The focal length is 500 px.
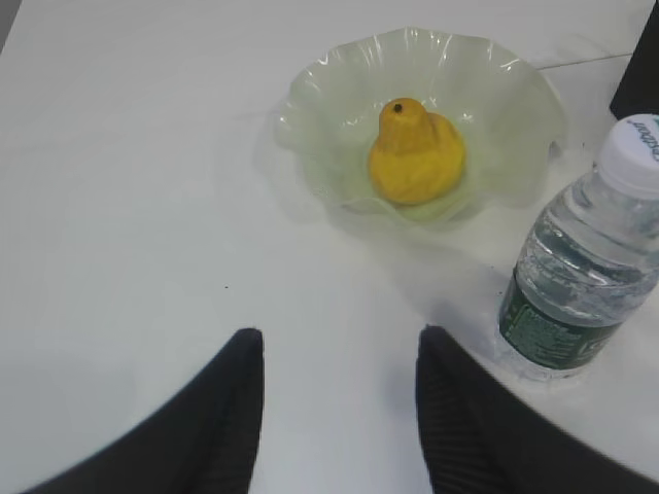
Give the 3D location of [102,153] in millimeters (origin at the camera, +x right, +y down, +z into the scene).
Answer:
(-213, -72, 475)

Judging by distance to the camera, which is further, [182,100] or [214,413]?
[182,100]

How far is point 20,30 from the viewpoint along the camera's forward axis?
62.0 centimetres

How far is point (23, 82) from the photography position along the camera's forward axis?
1.817 feet

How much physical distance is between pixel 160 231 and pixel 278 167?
0.11 meters

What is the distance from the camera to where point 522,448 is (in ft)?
0.23

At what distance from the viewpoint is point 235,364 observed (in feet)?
0.32

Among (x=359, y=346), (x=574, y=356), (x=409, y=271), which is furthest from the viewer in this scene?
(x=409, y=271)

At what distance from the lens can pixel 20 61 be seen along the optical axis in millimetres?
579

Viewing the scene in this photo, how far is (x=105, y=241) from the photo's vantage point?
16.25 inches

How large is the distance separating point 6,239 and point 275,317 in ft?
0.80

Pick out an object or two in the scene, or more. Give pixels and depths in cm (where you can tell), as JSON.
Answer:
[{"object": "ruffled green plate", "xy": [308, 94], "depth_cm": 43.5}, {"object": "water bottle", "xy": [587, 256]}, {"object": "yellow pear", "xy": [416, 153], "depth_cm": 36.4}]

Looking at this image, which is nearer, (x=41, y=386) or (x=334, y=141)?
(x=41, y=386)

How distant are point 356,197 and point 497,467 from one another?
13.68 inches

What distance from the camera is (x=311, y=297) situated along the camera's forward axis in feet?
1.21

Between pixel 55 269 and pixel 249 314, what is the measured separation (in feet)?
0.54

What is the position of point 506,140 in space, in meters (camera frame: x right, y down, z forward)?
(0.146, -0.075, 0.423)

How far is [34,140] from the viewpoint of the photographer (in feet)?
1.62
